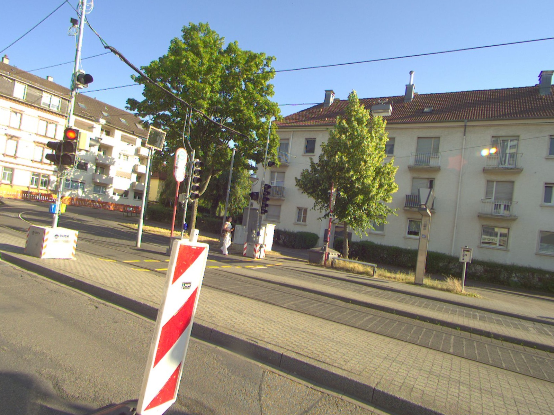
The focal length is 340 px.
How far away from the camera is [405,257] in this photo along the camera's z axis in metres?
21.3

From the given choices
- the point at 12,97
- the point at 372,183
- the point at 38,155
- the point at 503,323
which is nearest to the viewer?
the point at 503,323

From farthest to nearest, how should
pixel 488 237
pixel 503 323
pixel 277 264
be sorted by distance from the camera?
pixel 488 237 > pixel 277 264 > pixel 503 323

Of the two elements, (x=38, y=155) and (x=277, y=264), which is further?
(x=38, y=155)

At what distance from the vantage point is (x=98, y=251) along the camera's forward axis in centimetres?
1038

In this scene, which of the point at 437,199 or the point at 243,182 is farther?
the point at 243,182

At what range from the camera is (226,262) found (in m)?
12.6

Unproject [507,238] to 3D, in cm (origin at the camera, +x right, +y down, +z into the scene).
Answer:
(1483, 192, 2238)

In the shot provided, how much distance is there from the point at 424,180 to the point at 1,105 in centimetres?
4640

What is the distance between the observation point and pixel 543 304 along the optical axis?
13.6 m

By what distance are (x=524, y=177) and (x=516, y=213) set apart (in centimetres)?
231

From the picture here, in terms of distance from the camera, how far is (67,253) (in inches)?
294

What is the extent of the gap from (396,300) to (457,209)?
16.6 m

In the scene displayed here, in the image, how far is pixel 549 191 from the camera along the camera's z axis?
2167 centimetres

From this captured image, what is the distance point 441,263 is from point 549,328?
36.4 ft

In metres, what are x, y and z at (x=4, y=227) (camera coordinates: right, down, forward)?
(-10.72, 0.75, 13.15)

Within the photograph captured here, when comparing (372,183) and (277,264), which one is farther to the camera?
(372,183)

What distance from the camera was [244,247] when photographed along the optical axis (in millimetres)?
15365

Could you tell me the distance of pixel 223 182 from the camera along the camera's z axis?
38.8 m

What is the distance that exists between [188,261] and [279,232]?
47.8ft

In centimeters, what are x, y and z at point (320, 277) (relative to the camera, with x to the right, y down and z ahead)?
(155, 243, 1231)

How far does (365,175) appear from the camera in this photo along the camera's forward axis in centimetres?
1395

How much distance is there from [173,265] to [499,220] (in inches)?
848
